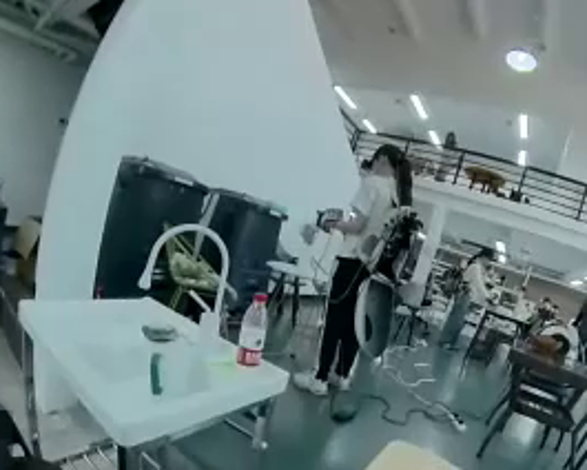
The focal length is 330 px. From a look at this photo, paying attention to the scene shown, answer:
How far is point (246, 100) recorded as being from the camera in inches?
122.28

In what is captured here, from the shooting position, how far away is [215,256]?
111.89 inches

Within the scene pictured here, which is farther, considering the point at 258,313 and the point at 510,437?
the point at 510,437

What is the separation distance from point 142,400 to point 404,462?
595 mm

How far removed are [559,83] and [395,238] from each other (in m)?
6.12

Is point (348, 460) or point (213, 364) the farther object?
point (348, 460)

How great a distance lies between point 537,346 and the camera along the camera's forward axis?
63.50 inches

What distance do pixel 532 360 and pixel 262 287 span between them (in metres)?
2.26

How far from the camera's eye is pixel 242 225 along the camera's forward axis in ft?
9.16

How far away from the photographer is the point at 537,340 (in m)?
1.63

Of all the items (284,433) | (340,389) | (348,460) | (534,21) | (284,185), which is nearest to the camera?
(348,460)

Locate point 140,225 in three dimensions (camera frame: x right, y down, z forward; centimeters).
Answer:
(-92.8, -8.1, 217.2)

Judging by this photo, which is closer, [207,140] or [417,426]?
[417,426]

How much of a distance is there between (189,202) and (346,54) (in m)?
7.13

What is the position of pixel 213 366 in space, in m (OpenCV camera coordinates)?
(-0.227, 0.336, 0.894)

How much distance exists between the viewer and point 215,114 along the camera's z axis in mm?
2841

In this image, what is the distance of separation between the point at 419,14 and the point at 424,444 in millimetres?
7745

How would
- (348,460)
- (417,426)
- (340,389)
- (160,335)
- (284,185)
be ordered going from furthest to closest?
(284,185) > (340,389) > (417,426) > (348,460) > (160,335)

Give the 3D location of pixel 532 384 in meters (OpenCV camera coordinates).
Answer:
(1.529, 0.968, 1.659)

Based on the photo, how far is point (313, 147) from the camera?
4110mm

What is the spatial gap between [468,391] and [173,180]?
107.55 inches

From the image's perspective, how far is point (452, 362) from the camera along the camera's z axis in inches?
126.55

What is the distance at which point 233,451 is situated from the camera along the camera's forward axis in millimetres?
1253
